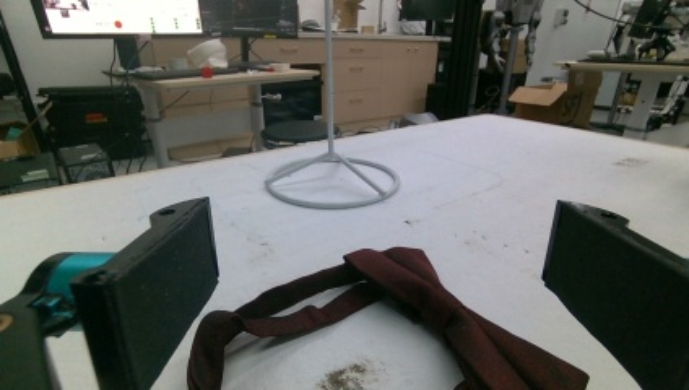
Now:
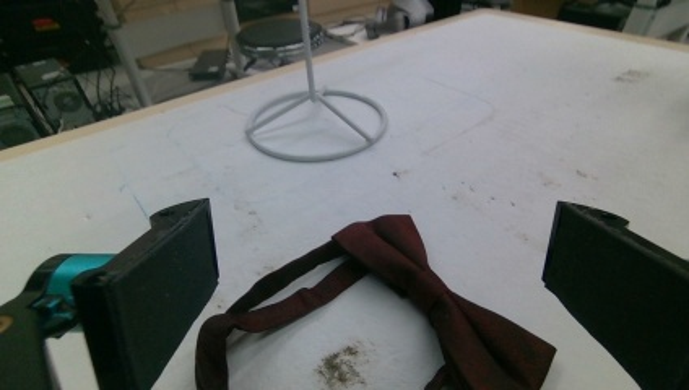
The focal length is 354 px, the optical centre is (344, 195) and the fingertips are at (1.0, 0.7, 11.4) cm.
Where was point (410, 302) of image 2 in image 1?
[423, 327]
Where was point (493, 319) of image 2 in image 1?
[514, 338]
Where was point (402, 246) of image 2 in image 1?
[415, 269]
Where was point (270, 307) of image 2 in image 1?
[275, 319]
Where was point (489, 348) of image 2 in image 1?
[513, 367]
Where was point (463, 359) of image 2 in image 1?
[486, 368]
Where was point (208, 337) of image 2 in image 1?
[208, 328]
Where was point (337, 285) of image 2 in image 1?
[346, 306]
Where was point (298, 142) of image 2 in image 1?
[314, 193]
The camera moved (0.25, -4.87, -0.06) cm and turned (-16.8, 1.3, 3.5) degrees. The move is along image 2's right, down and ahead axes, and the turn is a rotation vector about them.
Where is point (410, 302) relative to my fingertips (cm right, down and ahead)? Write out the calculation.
In image 1: (423, 327)
Lens distortion: small
Corrected for the turn = (423, 327) rotated by (16.8, -1.3, -3.5) degrees = (414, 213)
Disparity in y = 213 - 302 = -89 px
Pixels from centre = 213 - 195 = 18 px
Depth = (focal length × move down - pixels from centre × move ahead) / disparity = (354 × (-4.87) - 18 × (-0.06)) / (-89) = (-1723.98 - (-1.08)) / (-89) = -1722.9 / (-89) = 19.4 cm
Right of the camera = (x - centre x) × depth / focal length = (410 - 344) × 19.4 / 354 = 3.6 cm
Down from the camera = (y - centre y) × depth / focal length = (302 - 195) × 19.4 / 354 = 5.9 cm
From the fingertips = (right, down, depth) - fingertips = (3.6, 5.9, 19.4) - (1.0, 0.7, 11.4) = (2.6, 5.2, 8.0) cm
Between the fingers? no
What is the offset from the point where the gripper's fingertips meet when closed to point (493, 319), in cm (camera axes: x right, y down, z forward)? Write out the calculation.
In image 1: (514, 338)
Lens distortion: small
Corrected for the turn = (514, 338) rotated by (16.8, -1.3, -3.5) degrees = (498, 217)
Disparity in y = 217 - 319 = -102 px
Pixels from centre = 217 - 195 = 22 px
Depth = (focal length × move down - pixels from centre × move ahead) / disparity = (354 × (-4.87) - 22 × (-0.06)) / (-102) = (-1723.98 - (-1.32)) / (-102) = -1722.66 / (-102) = 16.9 cm
Right of the camera = (x - centre x) × depth / focal length = (493 - 344) × 16.9 / 354 = 7.1 cm
Down from the camera = (y - centre y) × depth / focal length = (319 - 195) × 16.9 / 354 = 5.9 cm
From the fingertips = (right, down, depth) - fingertips = (7.1, 5.9, 16.9) - (1.0, 0.7, 11.4) = (6.1, 5.2, 5.5) cm
Between the fingers? no
